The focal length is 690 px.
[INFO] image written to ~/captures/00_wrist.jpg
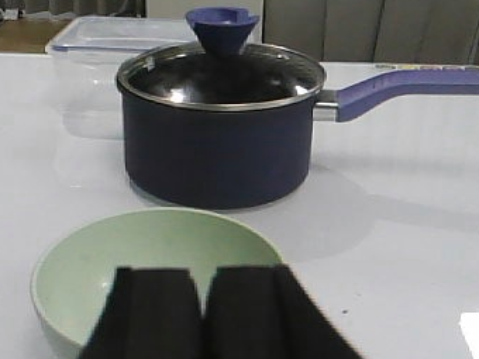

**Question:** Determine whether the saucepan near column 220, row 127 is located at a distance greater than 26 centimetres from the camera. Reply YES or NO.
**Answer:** YES.

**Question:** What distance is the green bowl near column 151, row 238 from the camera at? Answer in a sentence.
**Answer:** In camera coordinates, the green bowl near column 151, row 238 has a depth of 43.7 centimetres.

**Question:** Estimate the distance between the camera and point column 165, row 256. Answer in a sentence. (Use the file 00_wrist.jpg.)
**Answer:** In camera coordinates, point column 165, row 256 has a depth of 43.6 centimetres.

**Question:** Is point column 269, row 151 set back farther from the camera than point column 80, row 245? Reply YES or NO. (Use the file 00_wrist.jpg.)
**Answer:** YES.

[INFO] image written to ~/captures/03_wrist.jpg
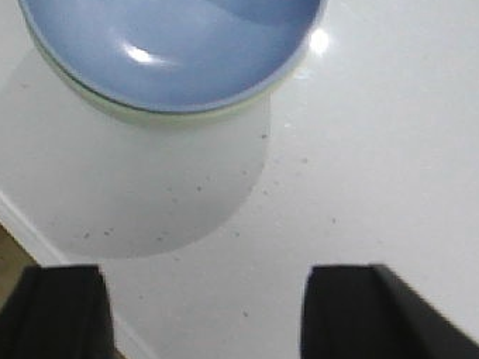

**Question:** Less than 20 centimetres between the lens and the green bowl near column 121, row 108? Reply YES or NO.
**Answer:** NO.

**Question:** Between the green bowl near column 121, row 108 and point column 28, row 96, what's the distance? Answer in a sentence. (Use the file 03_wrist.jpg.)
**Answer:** The distance of the green bowl near column 121, row 108 from point column 28, row 96 is about 8.1 centimetres.

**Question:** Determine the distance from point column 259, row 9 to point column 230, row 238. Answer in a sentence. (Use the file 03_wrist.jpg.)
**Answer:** The straight-line distance between point column 259, row 9 and point column 230, row 238 is 11.2 centimetres.

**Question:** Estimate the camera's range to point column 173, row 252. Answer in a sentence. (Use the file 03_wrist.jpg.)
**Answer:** Point column 173, row 252 appears at a camera distance of 32.3 centimetres.

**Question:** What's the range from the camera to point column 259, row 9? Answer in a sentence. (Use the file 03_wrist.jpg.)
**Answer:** Relative to the camera, point column 259, row 9 sits at a depth of 33.5 centimetres.

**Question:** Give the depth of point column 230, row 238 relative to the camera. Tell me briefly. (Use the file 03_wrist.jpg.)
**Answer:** Point column 230, row 238 is at a depth of 32.9 centimetres.

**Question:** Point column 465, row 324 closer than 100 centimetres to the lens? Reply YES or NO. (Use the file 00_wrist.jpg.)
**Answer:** YES.

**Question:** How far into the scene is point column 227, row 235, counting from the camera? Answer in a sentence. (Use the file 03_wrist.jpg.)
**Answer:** From where the picture was taken, point column 227, row 235 is about 32.9 centimetres away.

